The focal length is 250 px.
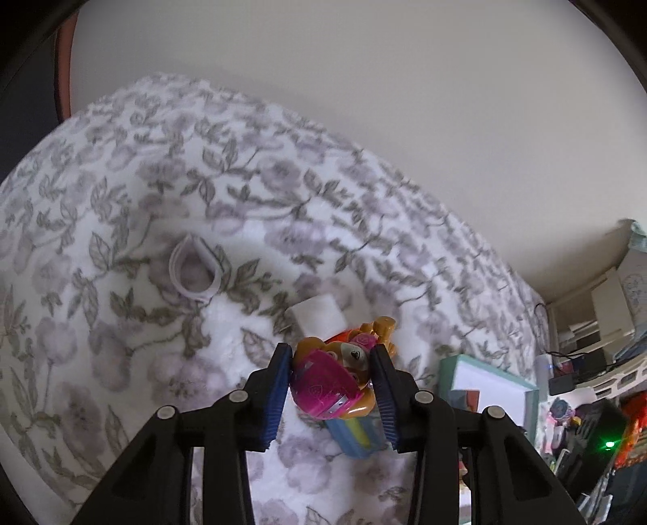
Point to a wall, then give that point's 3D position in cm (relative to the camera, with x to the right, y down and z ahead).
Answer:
[364, 101], at (6.7, -33.4, 36.1)

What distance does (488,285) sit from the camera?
0.401 m

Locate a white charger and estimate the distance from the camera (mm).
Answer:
(318, 315), 219 mm

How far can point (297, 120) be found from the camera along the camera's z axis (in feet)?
1.274

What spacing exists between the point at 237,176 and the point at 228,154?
2.01 inches

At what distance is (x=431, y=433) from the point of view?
0.057 metres

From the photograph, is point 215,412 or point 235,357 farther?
point 235,357

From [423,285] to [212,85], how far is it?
1.871ft

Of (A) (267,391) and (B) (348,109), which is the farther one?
(B) (348,109)

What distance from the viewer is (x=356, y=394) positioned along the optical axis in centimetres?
9.8

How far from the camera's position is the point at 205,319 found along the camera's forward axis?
20.1 cm

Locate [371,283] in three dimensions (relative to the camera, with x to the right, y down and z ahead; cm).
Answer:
(5.1, -0.1, 29.0)

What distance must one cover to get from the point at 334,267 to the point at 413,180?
11.49 inches

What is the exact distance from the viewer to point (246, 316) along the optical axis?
218mm

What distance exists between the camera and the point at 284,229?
265 millimetres

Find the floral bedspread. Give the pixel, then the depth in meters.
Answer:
(121, 323), 0.164 meters

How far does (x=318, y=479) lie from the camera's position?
17.5cm

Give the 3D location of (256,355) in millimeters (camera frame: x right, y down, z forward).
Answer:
(-63, 63, 206)

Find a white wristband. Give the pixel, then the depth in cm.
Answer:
(194, 275), 21.2 cm

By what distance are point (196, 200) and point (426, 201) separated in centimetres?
38.4

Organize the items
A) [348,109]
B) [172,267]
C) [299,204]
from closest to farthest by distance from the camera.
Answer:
[172,267] < [299,204] < [348,109]
